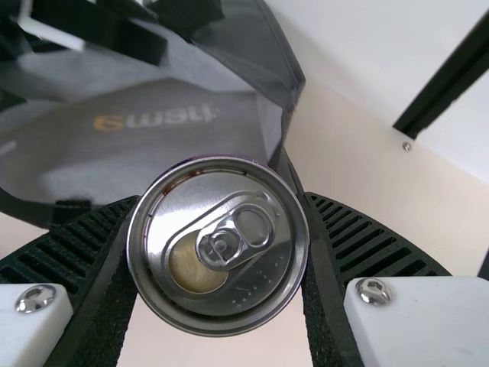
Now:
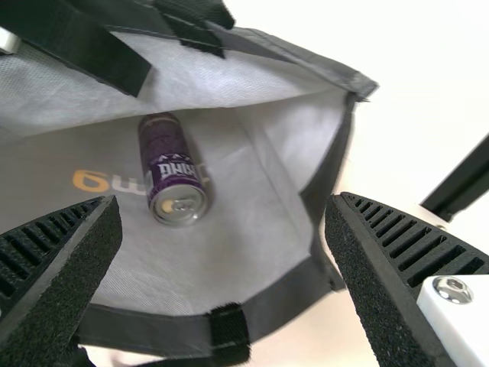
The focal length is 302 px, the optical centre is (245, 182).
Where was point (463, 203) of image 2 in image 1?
[426, 122]
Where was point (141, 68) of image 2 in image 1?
[160, 45]
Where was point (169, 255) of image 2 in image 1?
hidden
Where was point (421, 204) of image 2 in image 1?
[394, 125]
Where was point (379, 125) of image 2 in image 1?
[357, 57]
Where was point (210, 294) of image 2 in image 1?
hidden
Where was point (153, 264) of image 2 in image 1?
hidden
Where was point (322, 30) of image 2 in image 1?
out of view
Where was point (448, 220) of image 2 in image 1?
[414, 138]
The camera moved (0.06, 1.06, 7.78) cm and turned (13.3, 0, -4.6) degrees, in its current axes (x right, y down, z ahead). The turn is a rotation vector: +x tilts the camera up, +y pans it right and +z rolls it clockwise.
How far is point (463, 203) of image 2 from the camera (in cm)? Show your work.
Same point in image 1: (426, 122)
Lens distortion: small
With the camera's turn undone = (426, 122) rotated by (-13.3, 0, 4.6) degrees = (425, 207)
Shift in x = 425 - 463 = -38 px
Pixels from centre = 425 - 245 = 180 px
Depth = (focal length * move right - pixels from centre * move ahead) / shift = (302 * 0.06 - 180 * 7.78) / (-38) = (18.12 - 1400.4) / (-38) = -1382.28 / (-38) = 36.4 cm
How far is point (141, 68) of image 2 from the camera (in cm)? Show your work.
Same point in image 1: (160, 45)
Lens distortion: small
With the camera's turn undone = (160, 45) rotated by (-13.3, 0, 4.6) degrees = (174, 117)
Shift in y = 117 - 68 = 49 px
Pixels from centre = 117 - 182 = -65 px
Depth = (focal length * move down - pixels from centre * move ahead) / shift = (302 * 1.06 - (-65) * 7.78) / 49 = (320.12 - (-505.7)) / 49 = 825.82 / 49 = 16.9 cm
